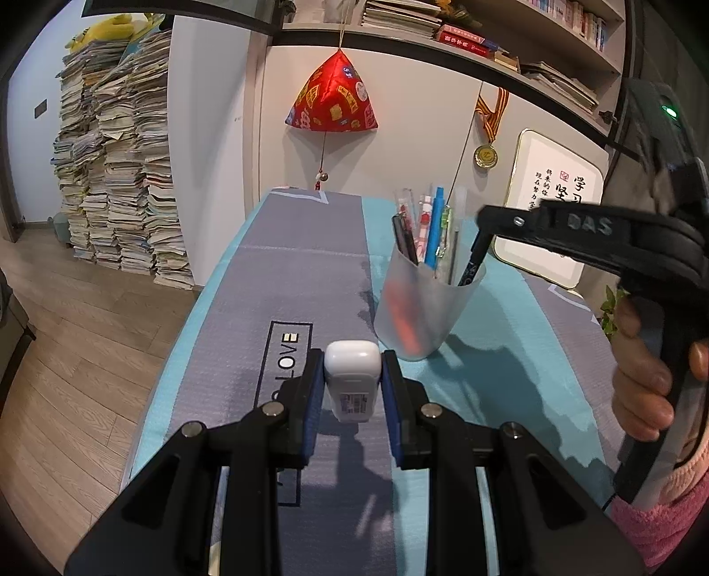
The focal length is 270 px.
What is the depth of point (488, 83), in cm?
46.4
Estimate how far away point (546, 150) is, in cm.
33.4
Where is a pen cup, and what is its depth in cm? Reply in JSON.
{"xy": [419, 309], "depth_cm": 19.9}
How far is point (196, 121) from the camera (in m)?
0.486
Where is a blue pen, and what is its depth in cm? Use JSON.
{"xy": [434, 235], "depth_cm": 22.1}
